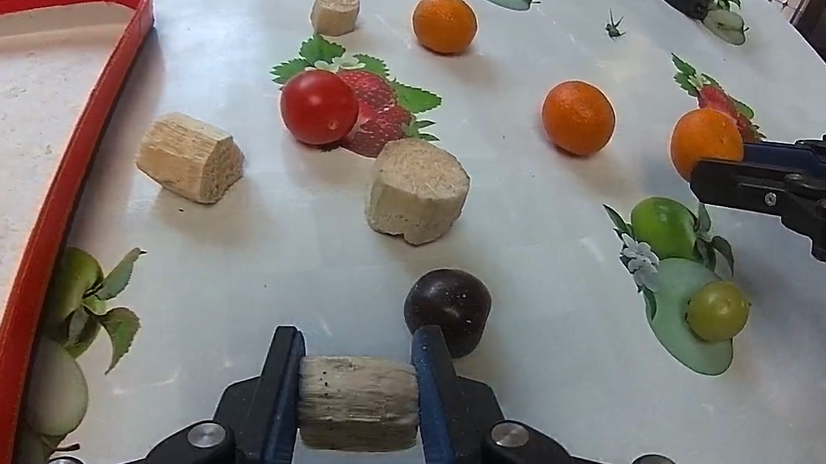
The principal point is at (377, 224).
quick one: x, y, z of the beige cork chunk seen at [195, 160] from the camera in millimeters? axes x right, y up, z backward. (-56, 19, -167)
